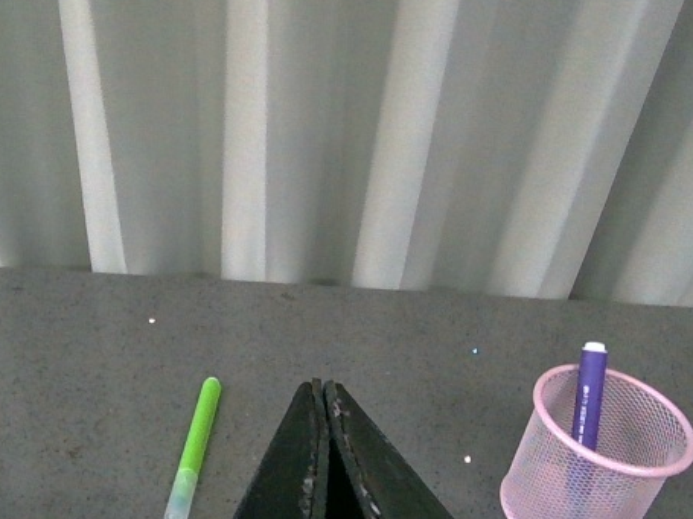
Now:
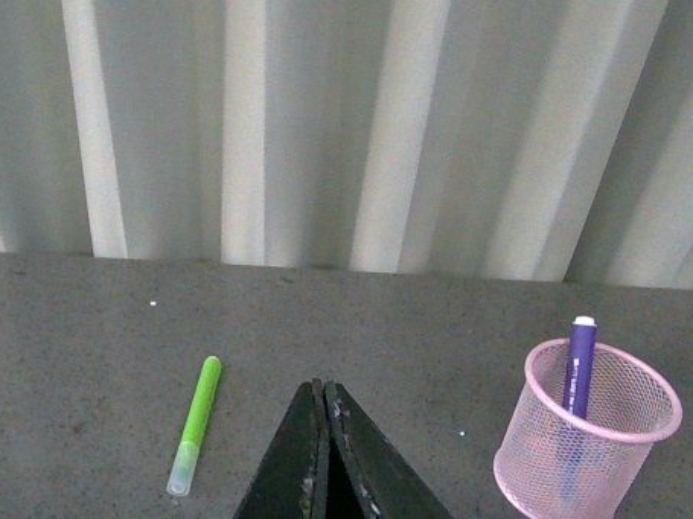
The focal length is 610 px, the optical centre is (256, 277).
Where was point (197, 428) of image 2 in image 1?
[195, 453]
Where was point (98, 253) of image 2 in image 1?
[96, 268]
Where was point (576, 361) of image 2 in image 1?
[586, 388]
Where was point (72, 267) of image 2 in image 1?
[70, 282]
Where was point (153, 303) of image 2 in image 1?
[151, 321]
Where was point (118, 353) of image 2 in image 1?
[115, 373]
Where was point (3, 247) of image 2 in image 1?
[0, 261]
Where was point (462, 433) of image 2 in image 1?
[467, 458]
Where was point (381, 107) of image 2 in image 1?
[385, 122]
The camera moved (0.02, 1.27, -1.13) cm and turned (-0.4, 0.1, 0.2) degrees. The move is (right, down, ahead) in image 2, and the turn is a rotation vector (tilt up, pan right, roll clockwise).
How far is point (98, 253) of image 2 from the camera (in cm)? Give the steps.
Match in image 1: (96, 268)
Lens distortion: small
Corrected for the turn = (96, 268) rotated by (0.4, -0.1, -0.2) degrees = (95, 264)
Shift in y = 264 − 253 = 11 px
Pixels from centre = 264 − 277 = -13 px
Depth = (focal length × move down − pixels from centre × move ahead) / shift = (610 × 1.27 − (-13) × (-1.13)) / 11 = (774.7 − 14.69) / 11 = 760.01 / 11 = 69.1 cm
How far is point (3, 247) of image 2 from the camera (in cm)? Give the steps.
Match in image 1: (0, 261)
Lens distortion: small
Corrected for the turn = (0, 261) rotated by (0.4, -0.1, -0.2) degrees = (-1, 258)
Shift in y = 258 − 247 = 11 px
Pixels from centre = 258 − 277 = -19 px
Depth = (focal length × move down − pixels from centre × move ahead) / shift = (610 × 1.27 − (-19) × (-1.13)) / 11 = (774.7 − 21.47) / 11 = 753.23 / 11 = 68.5 cm
